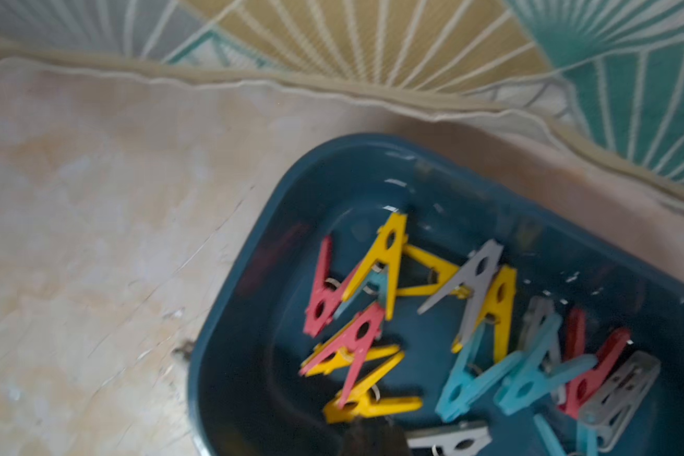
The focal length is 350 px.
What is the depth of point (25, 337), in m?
0.232
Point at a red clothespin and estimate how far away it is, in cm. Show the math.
Location: (581, 389)
Endpoints: (564, 411), (626, 328)
Span in the image = √((626 - 564)² + (411 - 328)²) = 104 px
Real span ≈ 5.8 cm
Depth = focal length · real span / span in the image = 350 · 5.8 / 104 = 19.5 cm
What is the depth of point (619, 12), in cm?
10.7
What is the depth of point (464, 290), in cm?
20.5
